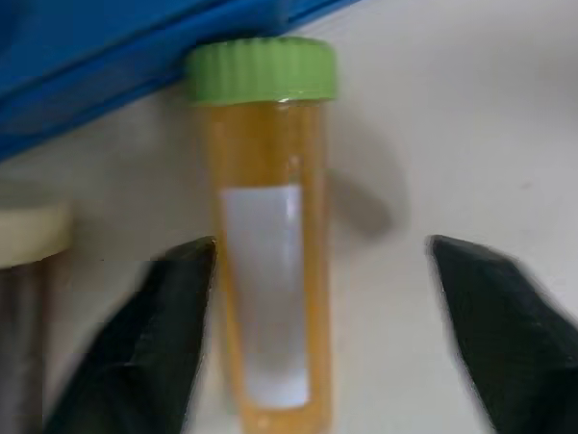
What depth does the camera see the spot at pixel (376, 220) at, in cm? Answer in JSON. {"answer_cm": 11.4}
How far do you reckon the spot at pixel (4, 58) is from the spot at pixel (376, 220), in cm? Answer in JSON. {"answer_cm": 9.4}
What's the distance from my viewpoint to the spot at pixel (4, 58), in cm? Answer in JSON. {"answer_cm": 6.3}
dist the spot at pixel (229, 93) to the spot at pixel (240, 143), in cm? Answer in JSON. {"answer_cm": 1.1}
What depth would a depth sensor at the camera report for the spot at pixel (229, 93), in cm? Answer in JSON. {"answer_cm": 8.0}
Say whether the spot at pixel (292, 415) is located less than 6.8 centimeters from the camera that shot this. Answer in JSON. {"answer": false}
